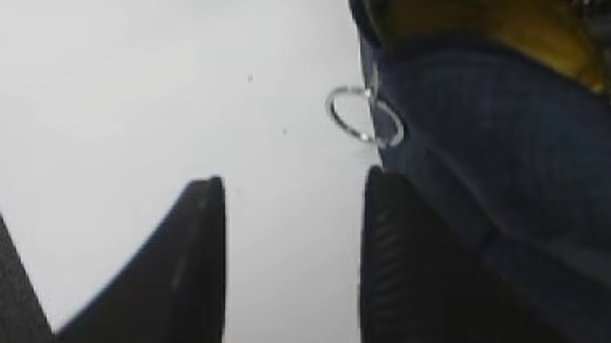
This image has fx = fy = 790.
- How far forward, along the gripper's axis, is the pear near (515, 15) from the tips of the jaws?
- 17.8 cm
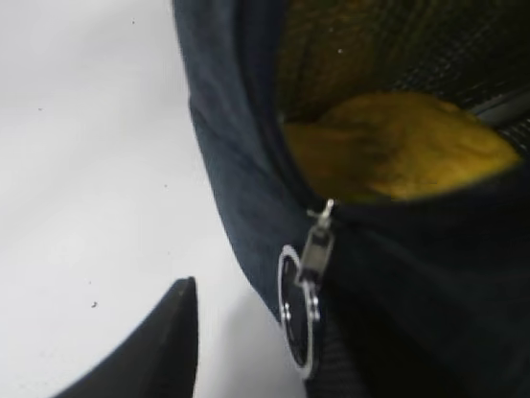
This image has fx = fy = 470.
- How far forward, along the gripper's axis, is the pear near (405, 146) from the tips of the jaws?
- 3.1 cm
